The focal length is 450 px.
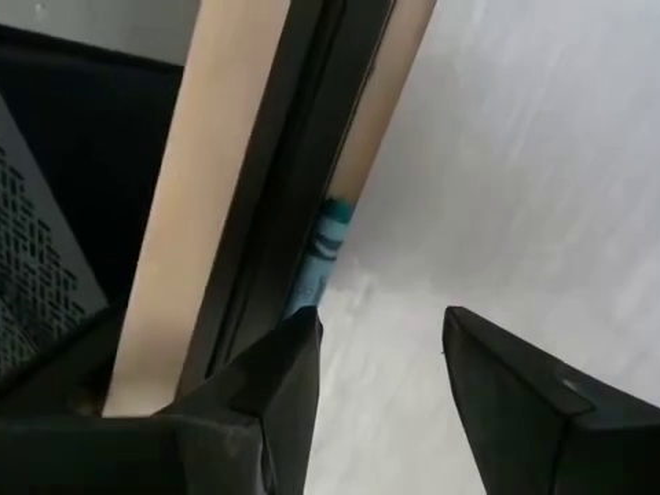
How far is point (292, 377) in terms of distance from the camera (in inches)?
2.91

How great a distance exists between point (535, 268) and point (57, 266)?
0.465m

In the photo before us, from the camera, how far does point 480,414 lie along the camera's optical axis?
0.275ft

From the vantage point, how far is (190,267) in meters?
0.117

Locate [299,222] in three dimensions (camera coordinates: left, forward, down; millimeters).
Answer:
(8, 115, -7)

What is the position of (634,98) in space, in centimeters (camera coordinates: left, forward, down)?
(-7.2, 10.2, -3.5)

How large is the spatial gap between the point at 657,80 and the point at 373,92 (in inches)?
2.61

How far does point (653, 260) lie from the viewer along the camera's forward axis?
0.348 feet

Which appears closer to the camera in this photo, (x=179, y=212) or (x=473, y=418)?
(x=473, y=418)

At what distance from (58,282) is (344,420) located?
0.416 metres

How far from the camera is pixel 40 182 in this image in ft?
1.385

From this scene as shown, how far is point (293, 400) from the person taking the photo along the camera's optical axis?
0.247 ft

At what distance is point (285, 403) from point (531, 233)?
0.245 feet

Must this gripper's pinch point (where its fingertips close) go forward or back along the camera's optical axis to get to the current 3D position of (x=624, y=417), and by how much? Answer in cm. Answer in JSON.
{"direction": "back", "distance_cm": 5.3}

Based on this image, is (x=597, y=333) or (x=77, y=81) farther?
(x=77, y=81)

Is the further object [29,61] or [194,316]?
[29,61]

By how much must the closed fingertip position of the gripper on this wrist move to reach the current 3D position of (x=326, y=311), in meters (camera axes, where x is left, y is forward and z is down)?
(0.014, 0.022, -0.001)

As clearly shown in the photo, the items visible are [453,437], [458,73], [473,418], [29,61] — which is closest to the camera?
[473,418]

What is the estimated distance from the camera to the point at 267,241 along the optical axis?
0.115 meters

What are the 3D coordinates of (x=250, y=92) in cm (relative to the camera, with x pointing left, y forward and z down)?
(1.8, 10.2, -3.5)

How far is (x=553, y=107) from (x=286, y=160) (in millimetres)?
66

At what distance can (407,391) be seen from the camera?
13.3cm

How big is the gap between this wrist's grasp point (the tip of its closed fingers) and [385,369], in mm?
29

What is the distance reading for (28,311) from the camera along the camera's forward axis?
467 millimetres

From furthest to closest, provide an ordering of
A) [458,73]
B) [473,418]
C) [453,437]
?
1. [453,437]
2. [458,73]
3. [473,418]

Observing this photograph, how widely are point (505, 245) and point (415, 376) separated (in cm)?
4.7

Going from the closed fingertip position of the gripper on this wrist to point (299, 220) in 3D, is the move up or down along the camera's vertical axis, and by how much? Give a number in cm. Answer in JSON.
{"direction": "up", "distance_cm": 2.7}
